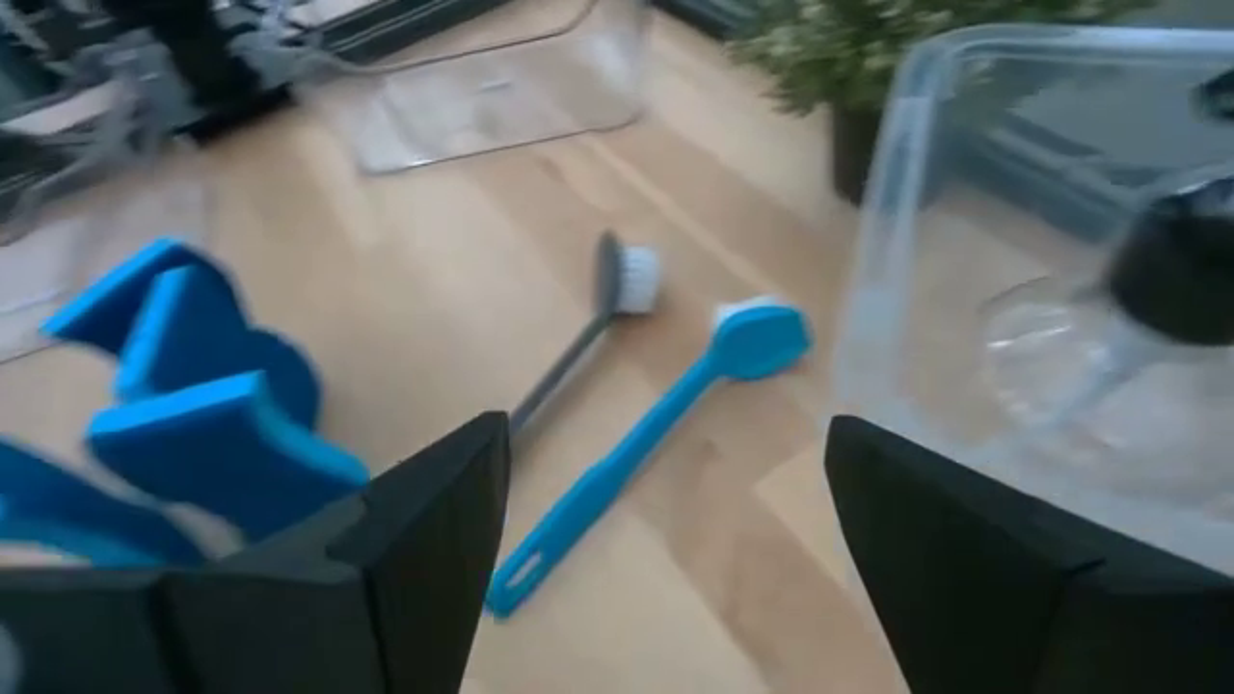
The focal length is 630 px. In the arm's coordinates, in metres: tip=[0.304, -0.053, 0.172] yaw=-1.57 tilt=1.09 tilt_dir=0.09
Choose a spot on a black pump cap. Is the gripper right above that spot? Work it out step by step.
Black pump cap: at (1171, 268)
Going straight down, the gripper lands at: (718, 689)
Offset right in the image ≈ 0.108 m
Offset up in the image ≈ 0.042 m
Image right, in the arm's axes = (cos(yaw), sin(yaw)) = (cos(-1.57), sin(-1.57)) = (0.001, -1.000)
Image up, in the arm's axes = (-sin(yaw), cos(yaw)) = (1.000, 0.001)
Move = offset right · image right + offset up · image up = 0.108 · (0.001, -1.000) + 0.042 · (1.000, 0.001) = (0.042, -0.108) m
Target = tip + move = (0.304, -0.053) + (0.042, -0.108) = (0.346, -0.161) m
Distance to move = √(0.042² + (-0.108)²) = 0.116 m
Lined up (within 0.02 m)? 0.116 ≥ 0.02, so no
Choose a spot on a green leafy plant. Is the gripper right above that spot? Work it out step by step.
Green leafy plant: at (830, 45)
Going straight down, the gripper lands at: (718, 689)
Offset right in the image ≈ 0.075 m
Offset up in the image ≈ 0.210 m
Image right, in the arm's axes = (cos(yaw), sin(yaw)) = (cos(-1.57), sin(-1.57)) = (0.001, -1.000)
Image up, in the arm's axes = (-sin(yaw), cos(yaw)) = (1.000, 0.001)
Move = offset right · image right + offset up · image up = 0.075 · (0.001, -1.000) + 0.210 · (1.000, 0.001) = (0.210, -0.075) m
Target = tip + move = (0.304, -0.053) + (0.210, -0.075) = (0.514, -0.128) m
Distance to move = √(0.210² + (-0.075)²) = 0.223 m
Lined up (within 0.02 m)? 0.223 ≥ 0.02, so no
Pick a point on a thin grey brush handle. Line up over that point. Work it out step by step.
Thin grey brush handle: at (598, 326)
Going straight down, the gripper lands at: (718, 689)
Offset right in the image ≈ -0.046 m
Offset up in the image ≈ 0.173 m
Image right, in the arm's axes = (cos(yaw), sin(yaw)) = (cos(-1.57), sin(-1.57)) = (0.001, -1.000)
Image up, in the arm's axes = (-sin(yaw), cos(yaw)) = (1.000, 0.001)
Move = offset right · image right + offset up · image up = -0.046 · (0.001, -1.000) + 0.173 · (1.000, 0.001) = (0.173, 0.046) m
Target = tip + move = (0.304, -0.053) + (0.173, 0.046) = (0.477, -0.007) m
Distance to move = √(0.173² + 0.046²) = 0.179 m
Already lined up (within 0.02 m)? 0.179 ≥ 0.02, so no
